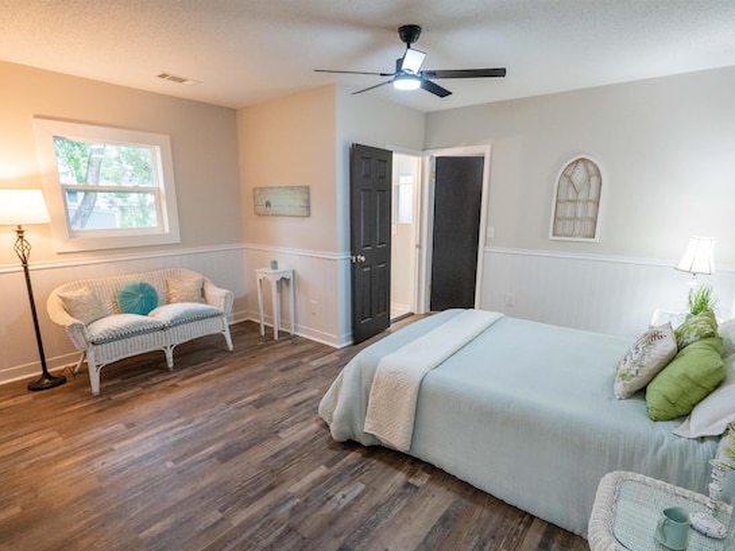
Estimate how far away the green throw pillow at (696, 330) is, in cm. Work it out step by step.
Edge pixels: (675, 337), (717, 321)
Real size ≈ 22.1 cm
Size in the image = √((717 - 675)² + (337 - 321)²) = 45 px
Focal length ≈ 390 px
Depth = focal length · real size / size in the image = 390 · 22.1 / 45 = 191.5 cm
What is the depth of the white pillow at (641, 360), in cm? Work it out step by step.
Edge pixels: (674, 330), (613, 392)
Real size ≈ 40.9 cm
Size in the image = √((674 - 613)² + (392 - 330)²) = 87 px
Depth = focal length · real size / size in the image = 390 · 40.9 / 87 = 183.3 cm
